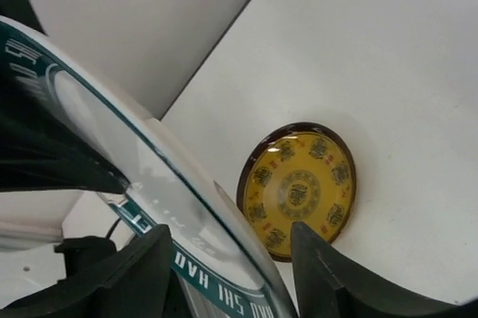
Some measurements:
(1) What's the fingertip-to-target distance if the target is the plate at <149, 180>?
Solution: 7.7cm, roughly.
